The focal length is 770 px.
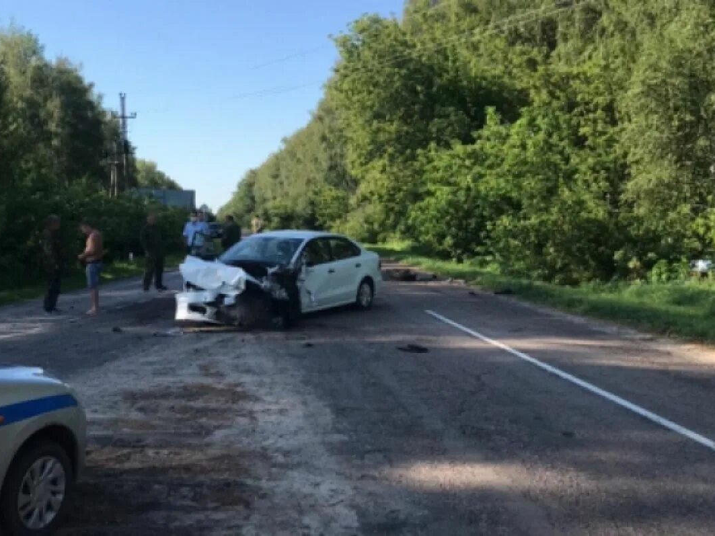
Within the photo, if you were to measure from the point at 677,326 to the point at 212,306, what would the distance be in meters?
7.79

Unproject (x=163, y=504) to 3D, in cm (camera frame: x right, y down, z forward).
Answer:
(-124, 151, 492)

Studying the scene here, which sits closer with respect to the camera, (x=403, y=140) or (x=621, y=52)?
(x=621, y=52)

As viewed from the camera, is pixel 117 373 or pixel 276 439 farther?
pixel 117 373

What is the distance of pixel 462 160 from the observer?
33292mm

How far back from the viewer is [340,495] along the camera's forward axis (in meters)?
5.11

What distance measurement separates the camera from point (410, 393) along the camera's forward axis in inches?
323

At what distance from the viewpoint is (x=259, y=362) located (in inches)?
387

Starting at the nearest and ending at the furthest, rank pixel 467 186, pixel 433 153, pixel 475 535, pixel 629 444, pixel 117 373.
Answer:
1. pixel 475 535
2. pixel 629 444
3. pixel 117 373
4. pixel 467 186
5. pixel 433 153

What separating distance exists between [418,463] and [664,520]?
178 centimetres

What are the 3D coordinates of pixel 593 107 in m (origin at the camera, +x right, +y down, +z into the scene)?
(9.90, -6.74, 32.53)

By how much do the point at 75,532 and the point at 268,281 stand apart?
27.0 feet

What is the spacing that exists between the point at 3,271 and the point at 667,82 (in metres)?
19.5

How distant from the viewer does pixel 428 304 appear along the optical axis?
57.2ft

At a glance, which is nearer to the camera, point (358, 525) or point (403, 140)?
point (358, 525)

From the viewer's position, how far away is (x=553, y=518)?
15.6 ft

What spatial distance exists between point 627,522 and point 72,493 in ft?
11.1

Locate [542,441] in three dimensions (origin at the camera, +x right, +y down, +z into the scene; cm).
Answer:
(153, 144, 641)

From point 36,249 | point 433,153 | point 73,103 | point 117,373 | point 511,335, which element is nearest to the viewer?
point 117,373

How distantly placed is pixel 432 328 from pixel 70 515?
9.13m

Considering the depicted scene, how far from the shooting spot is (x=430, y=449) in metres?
6.17

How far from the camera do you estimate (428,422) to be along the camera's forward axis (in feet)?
23.0

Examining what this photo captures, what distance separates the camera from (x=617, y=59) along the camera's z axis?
104 ft
